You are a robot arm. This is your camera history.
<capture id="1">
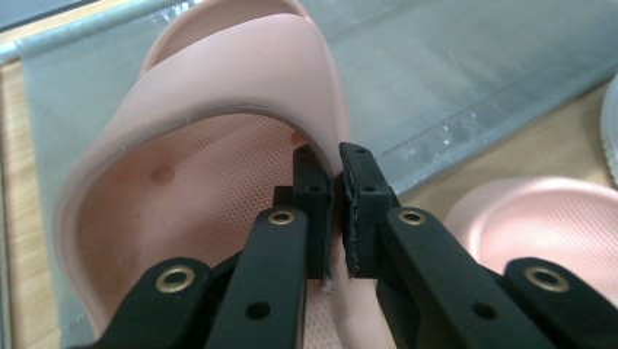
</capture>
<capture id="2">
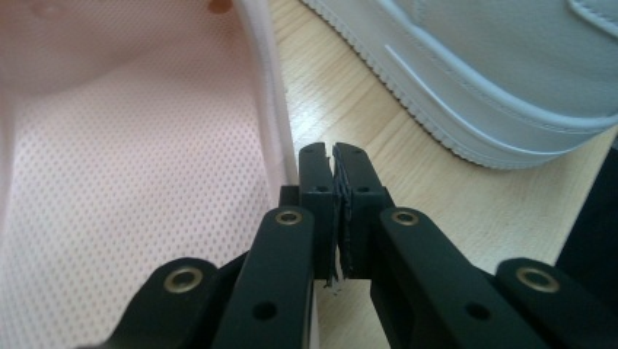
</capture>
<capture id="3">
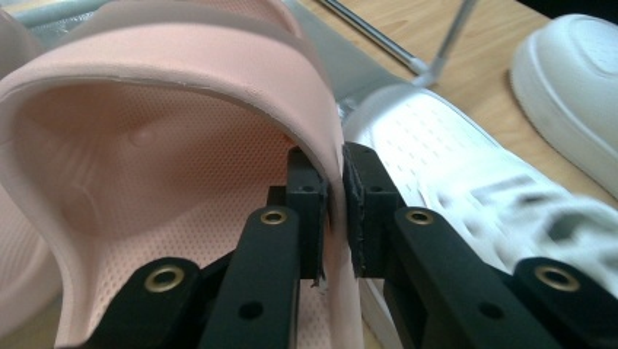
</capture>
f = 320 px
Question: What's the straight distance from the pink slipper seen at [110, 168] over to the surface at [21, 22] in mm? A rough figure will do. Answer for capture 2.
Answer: Approximately 85 millimeters.

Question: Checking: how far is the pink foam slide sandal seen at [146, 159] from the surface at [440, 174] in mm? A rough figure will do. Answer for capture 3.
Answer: It comes to 133 millimeters.

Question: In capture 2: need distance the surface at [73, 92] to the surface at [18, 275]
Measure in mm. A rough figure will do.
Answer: Looks like 73 millimeters.

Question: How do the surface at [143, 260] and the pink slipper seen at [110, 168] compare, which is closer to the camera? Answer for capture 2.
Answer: Pretty sure it's the surface at [143, 260].

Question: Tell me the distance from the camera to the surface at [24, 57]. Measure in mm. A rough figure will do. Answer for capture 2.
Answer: Close to 133 millimeters.

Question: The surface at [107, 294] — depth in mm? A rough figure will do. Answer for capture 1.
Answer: Depth: 104 millimeters.

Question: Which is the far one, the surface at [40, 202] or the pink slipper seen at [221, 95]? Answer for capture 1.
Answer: That would be the surface at [40, 202].

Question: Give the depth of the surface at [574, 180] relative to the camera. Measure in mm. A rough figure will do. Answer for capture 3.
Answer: The surface at [574, 180] sits about 227 millimeters away.

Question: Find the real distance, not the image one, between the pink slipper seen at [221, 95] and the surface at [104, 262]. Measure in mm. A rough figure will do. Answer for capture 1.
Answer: 71 millimeters

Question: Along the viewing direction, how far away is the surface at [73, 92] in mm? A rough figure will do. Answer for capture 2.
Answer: It's 130 millimeters away.

